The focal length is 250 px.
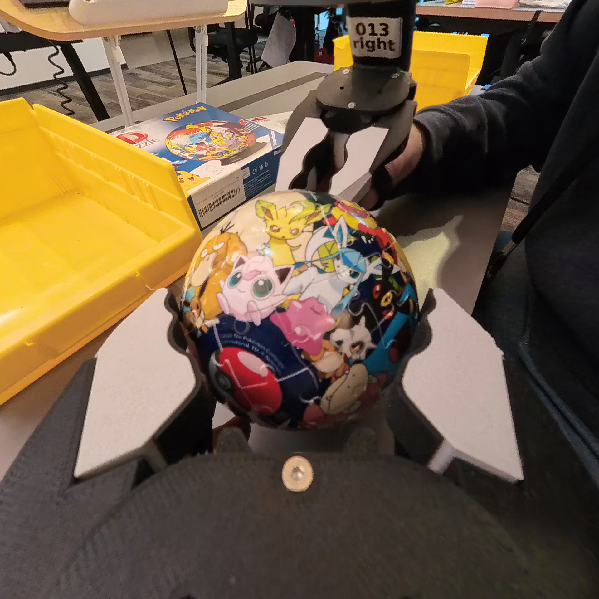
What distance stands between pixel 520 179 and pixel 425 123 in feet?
7.086

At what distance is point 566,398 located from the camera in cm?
20.6

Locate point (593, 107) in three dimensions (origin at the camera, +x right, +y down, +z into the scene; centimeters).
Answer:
(23.5, -15.3, 20.0)

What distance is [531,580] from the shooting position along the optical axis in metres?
0.038

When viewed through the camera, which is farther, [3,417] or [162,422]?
[3,417]

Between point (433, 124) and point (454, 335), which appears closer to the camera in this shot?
point (454, 335)

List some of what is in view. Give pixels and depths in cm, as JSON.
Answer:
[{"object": "grey table", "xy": [437, 252], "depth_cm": 28.2}, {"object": "yellow bin", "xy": [81, 243], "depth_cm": 28.9}, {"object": "puzzle box", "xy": [210, 155], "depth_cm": 32.0}, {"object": "colourful puzzle ball", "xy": [298, 311], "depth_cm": 9.1}]

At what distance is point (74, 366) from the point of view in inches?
8.00

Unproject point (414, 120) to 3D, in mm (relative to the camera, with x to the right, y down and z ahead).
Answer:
(126, -197, 277)

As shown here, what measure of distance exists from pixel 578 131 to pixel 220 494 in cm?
35.0

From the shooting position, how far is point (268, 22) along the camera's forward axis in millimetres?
3037

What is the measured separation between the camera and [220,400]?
0.373 feet

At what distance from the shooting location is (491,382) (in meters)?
0.071

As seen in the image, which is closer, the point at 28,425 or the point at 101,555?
the point at 101,555

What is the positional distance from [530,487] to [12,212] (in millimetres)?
519

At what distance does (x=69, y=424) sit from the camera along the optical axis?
6.1 cm

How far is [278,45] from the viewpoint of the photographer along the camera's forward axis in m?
2.987

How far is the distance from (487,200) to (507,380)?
0.374m
